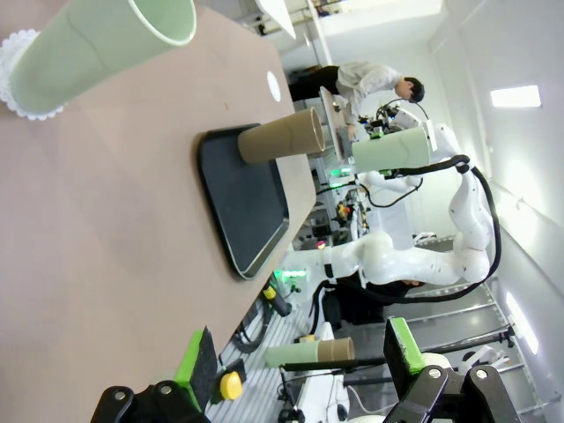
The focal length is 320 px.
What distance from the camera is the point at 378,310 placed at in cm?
297.3

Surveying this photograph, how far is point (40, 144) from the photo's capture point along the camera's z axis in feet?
0.739

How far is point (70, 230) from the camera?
0.249 metres

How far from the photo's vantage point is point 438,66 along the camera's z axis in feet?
14.086

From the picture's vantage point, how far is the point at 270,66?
94.7 centimetres

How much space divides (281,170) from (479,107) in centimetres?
343.1

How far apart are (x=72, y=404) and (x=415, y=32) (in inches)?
196.84

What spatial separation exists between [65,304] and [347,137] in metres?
2.463

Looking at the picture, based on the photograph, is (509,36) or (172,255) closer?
(172,255)

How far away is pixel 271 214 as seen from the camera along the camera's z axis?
728mm

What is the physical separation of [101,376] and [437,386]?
0.288m

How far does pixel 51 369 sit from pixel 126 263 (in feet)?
0.465

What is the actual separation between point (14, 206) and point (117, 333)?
0.518 feet

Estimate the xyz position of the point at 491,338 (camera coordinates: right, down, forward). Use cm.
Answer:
(229.4, 133.7, 282.5)

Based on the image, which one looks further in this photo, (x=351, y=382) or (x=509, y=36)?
(x=509, y=36)

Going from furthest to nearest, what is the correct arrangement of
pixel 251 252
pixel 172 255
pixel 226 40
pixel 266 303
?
pixel 266 303 > pixel 226 40 > pixel 251 252 > pixel 172 255

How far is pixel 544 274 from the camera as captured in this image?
7.265 ft

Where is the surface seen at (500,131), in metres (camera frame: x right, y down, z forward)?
(2.289, -0.888, 2.738)

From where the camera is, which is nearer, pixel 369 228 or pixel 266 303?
pixel 266 303

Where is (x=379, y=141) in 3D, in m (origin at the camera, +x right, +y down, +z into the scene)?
(0.208, -0.161, 0.654)

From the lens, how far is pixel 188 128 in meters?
0.466

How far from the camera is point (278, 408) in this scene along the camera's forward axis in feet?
2.862

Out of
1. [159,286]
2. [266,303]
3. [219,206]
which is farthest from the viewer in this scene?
[266,303]
